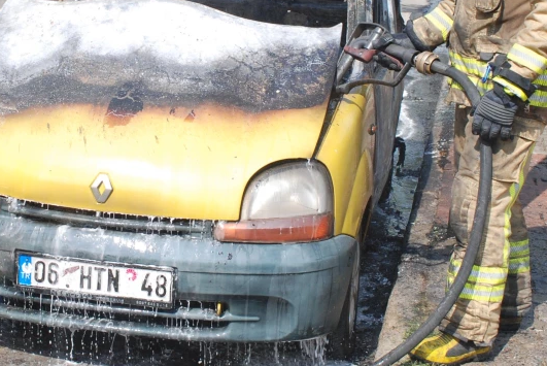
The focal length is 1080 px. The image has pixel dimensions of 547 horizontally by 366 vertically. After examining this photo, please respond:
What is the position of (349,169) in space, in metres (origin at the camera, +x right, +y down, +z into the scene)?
(0.28, -0.05, 3.99)

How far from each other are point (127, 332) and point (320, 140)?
0.96 meters

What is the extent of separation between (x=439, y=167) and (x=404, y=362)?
3.07 meters

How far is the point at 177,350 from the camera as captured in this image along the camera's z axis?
4.32 m

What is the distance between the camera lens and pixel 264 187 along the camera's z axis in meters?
3.78

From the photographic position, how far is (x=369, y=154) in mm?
4382

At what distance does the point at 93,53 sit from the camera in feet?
13.9

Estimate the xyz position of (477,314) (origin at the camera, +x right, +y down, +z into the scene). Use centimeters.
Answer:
(75, 48, 411)

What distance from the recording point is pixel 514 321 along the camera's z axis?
453 cm

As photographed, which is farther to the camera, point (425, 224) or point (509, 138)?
point (425, 224)

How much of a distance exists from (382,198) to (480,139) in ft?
8.28

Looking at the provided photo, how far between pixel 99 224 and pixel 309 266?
28.9 inches

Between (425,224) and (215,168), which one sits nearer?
(215,168)

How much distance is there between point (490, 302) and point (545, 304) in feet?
2.45

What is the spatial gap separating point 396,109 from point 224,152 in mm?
2415

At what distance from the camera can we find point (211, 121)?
388 cm

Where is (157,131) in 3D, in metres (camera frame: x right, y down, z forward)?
(-0.41, -0.18, 3.83)

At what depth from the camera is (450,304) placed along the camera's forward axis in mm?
3881

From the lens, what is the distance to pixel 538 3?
3.87 m

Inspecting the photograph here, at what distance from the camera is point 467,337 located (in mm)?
4132
